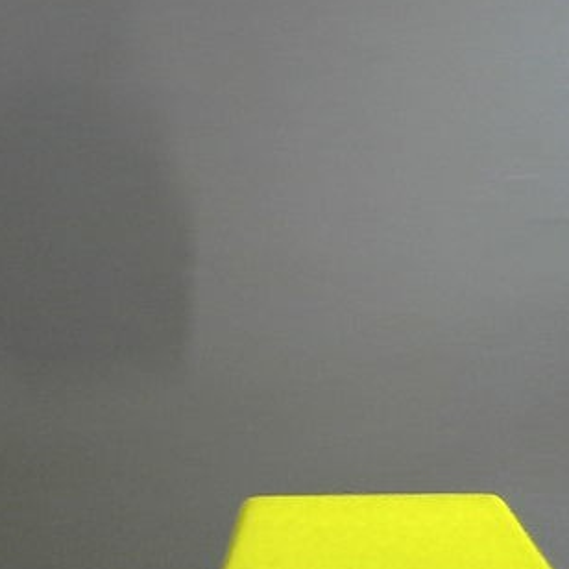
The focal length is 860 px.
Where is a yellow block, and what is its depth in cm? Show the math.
Position in the image: (307, 551)
Edge pixels: (230, 552), (540, 552)
Apparent span = 540 - 230 = 310 px
Real span ≈ 4.8 cm
Depth = focal length × real span / apparent span = 860 × 4.8 / 310 = 13.3 cm
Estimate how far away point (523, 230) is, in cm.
28.5
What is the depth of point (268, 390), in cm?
27.4
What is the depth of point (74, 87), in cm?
26.8
